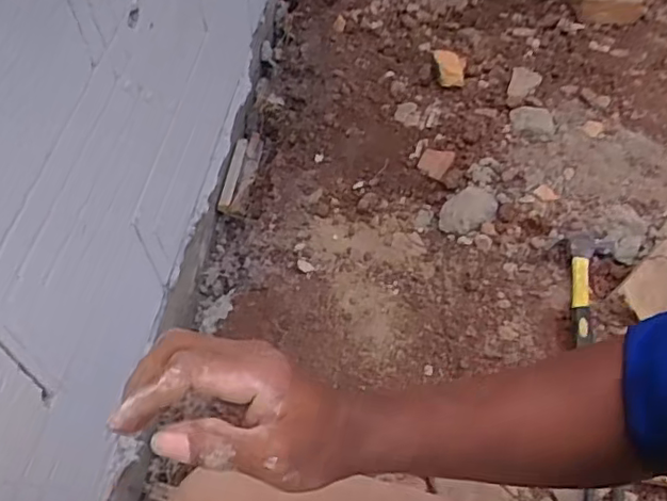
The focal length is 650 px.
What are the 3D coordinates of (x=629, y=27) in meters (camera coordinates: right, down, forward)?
(0.483, -0.364, 1.056)

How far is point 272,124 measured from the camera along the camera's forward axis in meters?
1.292

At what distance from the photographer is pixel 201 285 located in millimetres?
1124

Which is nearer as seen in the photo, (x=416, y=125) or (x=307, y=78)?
(x=416, y=125)

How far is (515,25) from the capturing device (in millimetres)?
1118

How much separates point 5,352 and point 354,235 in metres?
0.535

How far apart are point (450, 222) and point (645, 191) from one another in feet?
0.934

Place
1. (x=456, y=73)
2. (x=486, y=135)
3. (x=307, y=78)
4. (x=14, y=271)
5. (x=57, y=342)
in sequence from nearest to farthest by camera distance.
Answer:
1. (x=14, y=271)
2. (x=57, y=342)
3. (x=486, y=135)
4. (x=456, y=73)
5. (x=307, y=78)

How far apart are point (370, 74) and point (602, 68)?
14.97 inches

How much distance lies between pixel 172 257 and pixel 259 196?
25.6cm

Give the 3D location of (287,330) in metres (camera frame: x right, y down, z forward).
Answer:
(-0.066, 0.114, 0.917)

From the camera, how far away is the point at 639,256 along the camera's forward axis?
0.888 m

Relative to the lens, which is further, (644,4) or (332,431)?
(644,4)

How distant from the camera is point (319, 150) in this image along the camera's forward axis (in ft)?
3.576

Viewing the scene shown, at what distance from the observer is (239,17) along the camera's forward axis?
3.851 feet

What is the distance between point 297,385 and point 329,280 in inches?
24.06

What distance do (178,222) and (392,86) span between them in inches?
16.96

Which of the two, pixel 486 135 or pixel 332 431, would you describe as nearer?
pixel 332 431

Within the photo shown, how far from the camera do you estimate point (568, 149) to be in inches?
38.16

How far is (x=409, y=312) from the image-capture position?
2.936 feet

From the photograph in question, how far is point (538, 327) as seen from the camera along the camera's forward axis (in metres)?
0.860

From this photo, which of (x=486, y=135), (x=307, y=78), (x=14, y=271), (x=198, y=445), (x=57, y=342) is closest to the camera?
(x=198, y=445)

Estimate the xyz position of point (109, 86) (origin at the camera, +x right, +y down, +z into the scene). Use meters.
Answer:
(-0.234, -0.171, 0.675)
